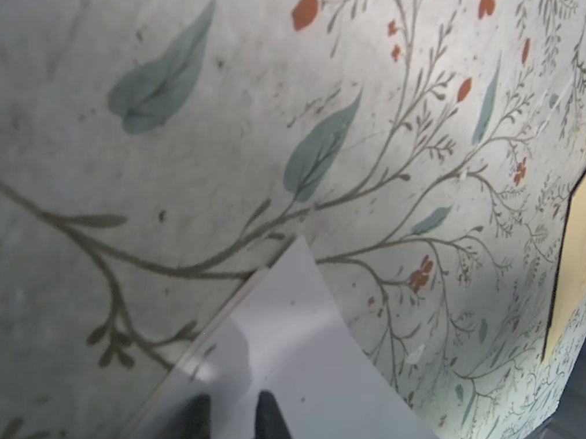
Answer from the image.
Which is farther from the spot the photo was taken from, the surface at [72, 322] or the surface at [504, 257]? the surface at [504, 257]
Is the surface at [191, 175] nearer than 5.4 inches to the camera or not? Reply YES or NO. YES
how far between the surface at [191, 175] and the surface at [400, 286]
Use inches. 4.2 inches
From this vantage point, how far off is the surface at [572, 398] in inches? 27.1 inches
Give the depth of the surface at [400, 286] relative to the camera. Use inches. 6.2 inches
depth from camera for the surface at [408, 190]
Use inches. 5.4 inches
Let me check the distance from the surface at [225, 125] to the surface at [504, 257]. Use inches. 8.4 inches
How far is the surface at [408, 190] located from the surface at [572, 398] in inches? 28.3 inches
